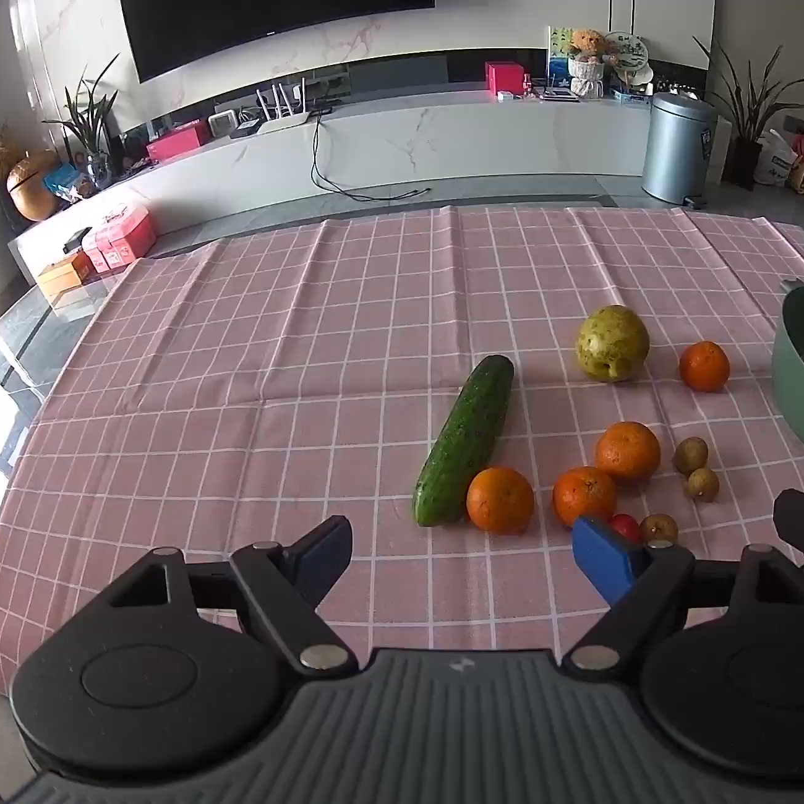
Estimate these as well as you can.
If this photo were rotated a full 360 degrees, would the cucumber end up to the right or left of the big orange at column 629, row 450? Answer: left
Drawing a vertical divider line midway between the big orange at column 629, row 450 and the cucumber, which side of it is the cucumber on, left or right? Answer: left
